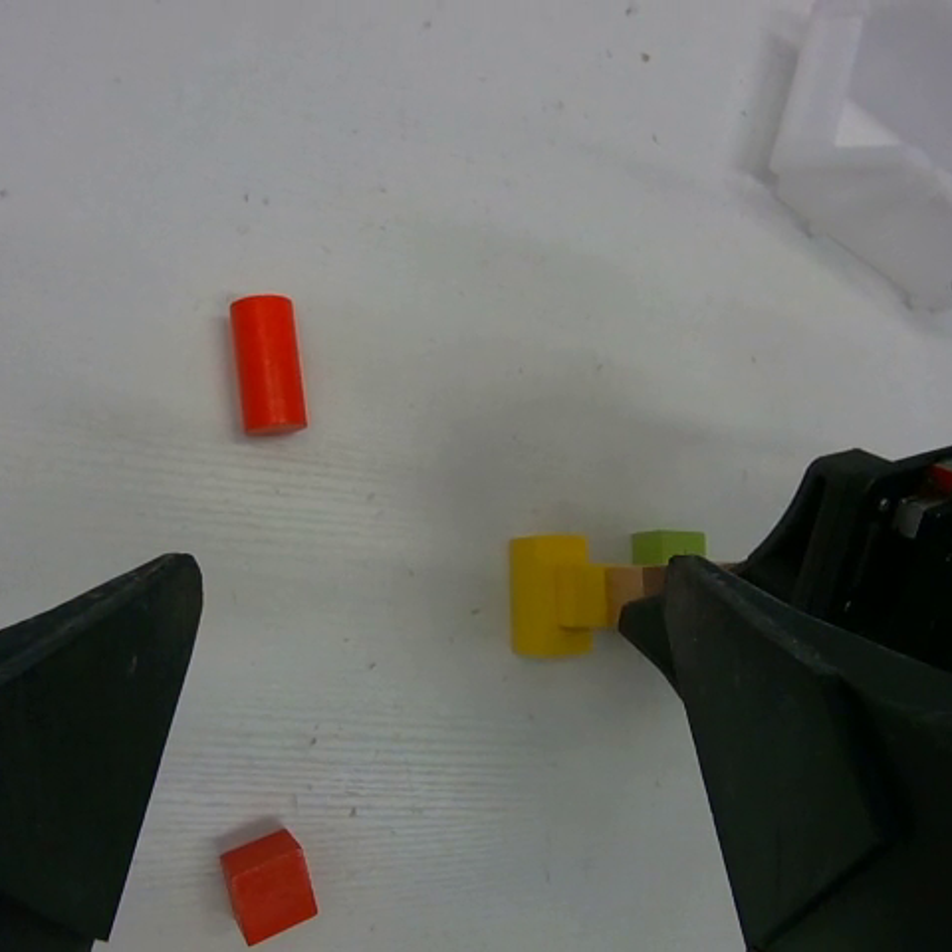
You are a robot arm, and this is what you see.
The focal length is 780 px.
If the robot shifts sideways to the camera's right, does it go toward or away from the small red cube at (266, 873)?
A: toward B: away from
B
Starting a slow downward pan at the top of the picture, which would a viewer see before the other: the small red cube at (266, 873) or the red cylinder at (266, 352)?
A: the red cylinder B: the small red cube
A
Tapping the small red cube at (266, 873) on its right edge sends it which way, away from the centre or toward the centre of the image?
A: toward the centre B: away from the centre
B
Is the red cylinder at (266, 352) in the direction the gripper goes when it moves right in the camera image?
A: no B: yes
A
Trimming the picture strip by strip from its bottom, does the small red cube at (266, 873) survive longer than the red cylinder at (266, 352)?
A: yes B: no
B
